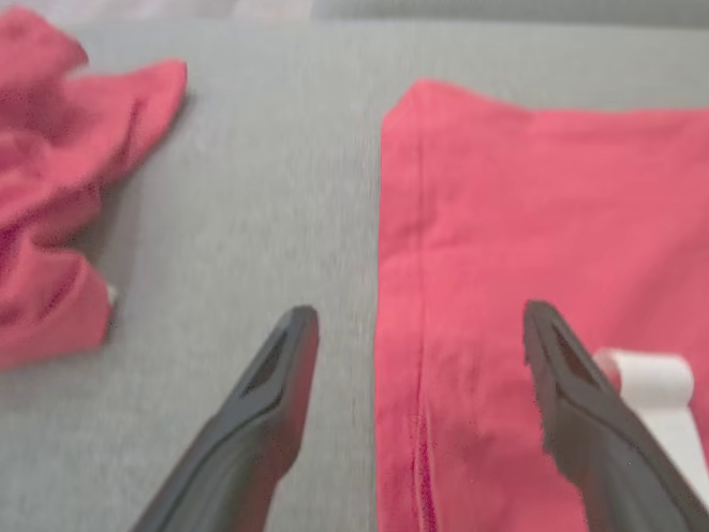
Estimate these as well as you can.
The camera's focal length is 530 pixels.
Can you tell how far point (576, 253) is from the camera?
approximately 199 mm

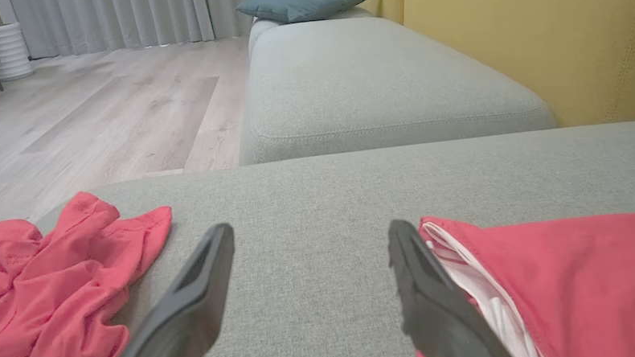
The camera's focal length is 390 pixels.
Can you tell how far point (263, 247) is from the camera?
approximately 326 mm

